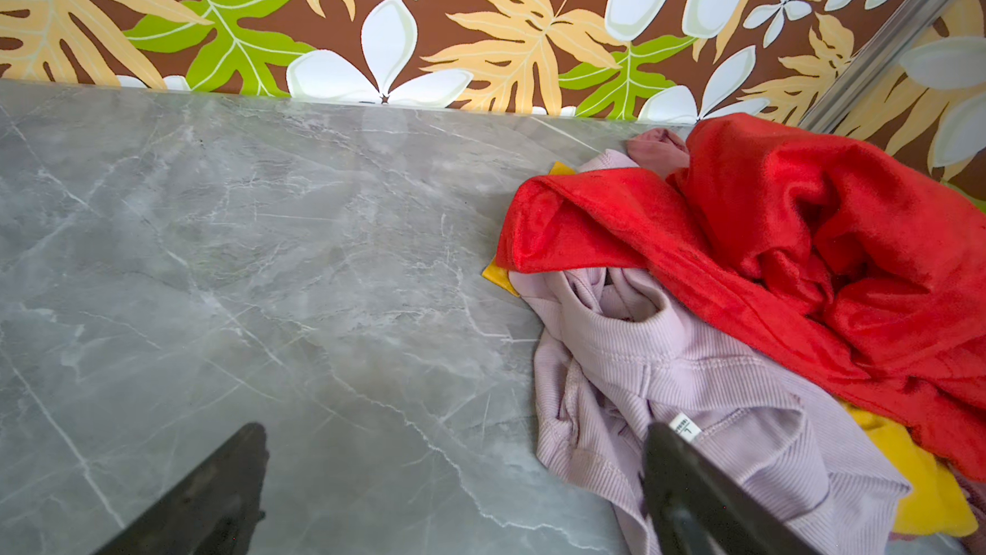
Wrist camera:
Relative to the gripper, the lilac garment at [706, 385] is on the right.
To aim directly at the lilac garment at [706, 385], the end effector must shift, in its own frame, down.
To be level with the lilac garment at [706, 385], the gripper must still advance 3.3 inches.
